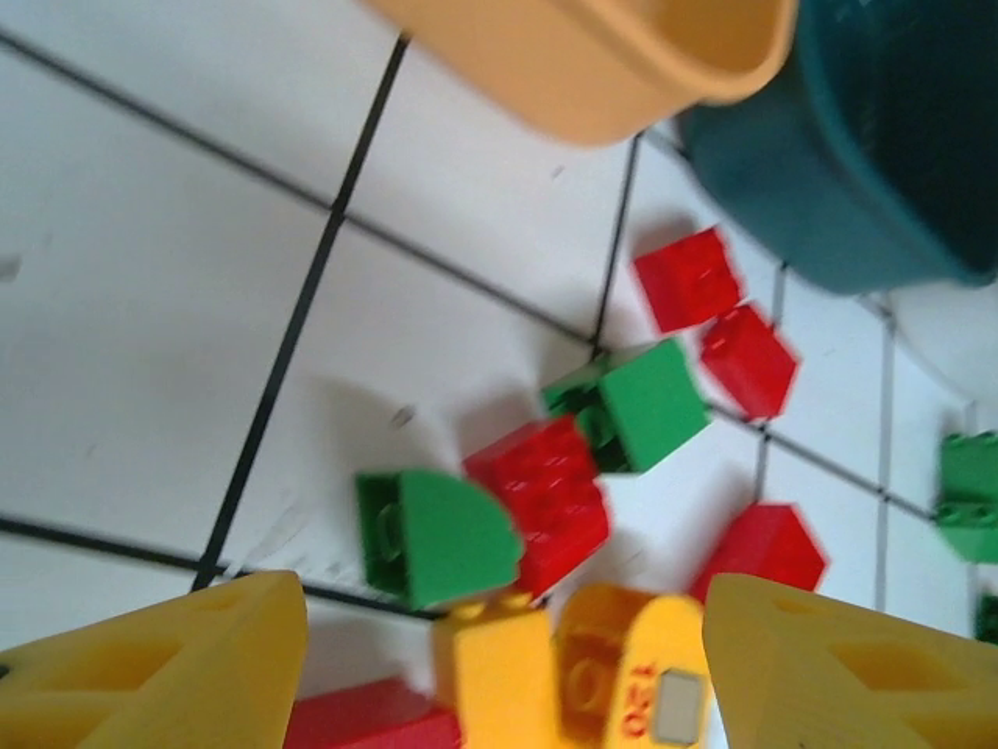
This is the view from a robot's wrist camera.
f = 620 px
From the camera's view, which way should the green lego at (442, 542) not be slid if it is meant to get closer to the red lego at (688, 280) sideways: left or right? left
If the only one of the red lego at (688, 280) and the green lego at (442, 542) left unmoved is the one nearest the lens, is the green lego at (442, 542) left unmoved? yes
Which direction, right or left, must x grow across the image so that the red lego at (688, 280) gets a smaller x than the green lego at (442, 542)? left
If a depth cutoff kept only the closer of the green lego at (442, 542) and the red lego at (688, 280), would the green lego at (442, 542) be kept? yes
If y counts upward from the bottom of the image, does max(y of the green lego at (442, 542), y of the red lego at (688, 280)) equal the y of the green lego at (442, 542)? no
